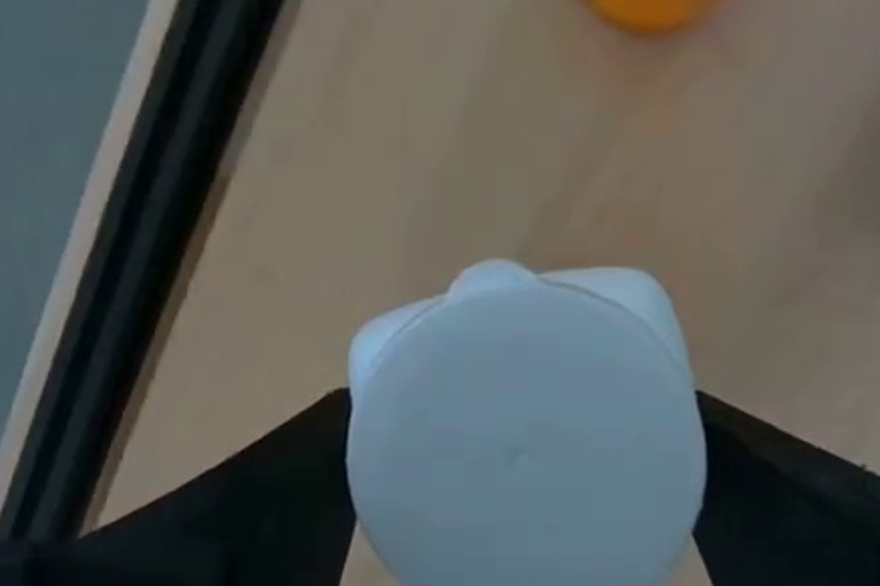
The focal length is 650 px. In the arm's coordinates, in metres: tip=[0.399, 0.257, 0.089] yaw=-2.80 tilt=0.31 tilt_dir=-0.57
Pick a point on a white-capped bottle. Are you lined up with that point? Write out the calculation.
White-capped bottle: pixel (522, 446)
Going straight down, the gripper lands at: (527, 426)
Gap right in the image ≈ 0.003 m
Gap up in the image ≈ 0.008 m, after correcting for the viewing angle (in raw pixels, the point is below the landing spot)
Image right, in the arm's axes = (cos(yaw), sin(yaw)) = (cos(-2.80), sin(-2.80)) = (-0.942, -0.335)
Image up, in the arm's axes = (-sin(yaw), cos(yaw)) = (0.335, -0.942)
Move = gap right × image right + gap up × image up = 0.003 × (-0.942, -0.335) + 0.008 × (0.335, -0.942) = (0.000, -0.009) m
Goal = tip + move = (0.399, 0.257) + (0.000, -0.009) = (0.399, 0.248) m
Length of the move = √(0.000² + (-0.009)²) = 0.009 m
Lined up (within 0.02 m)? 0.009 < 0.02, so yes
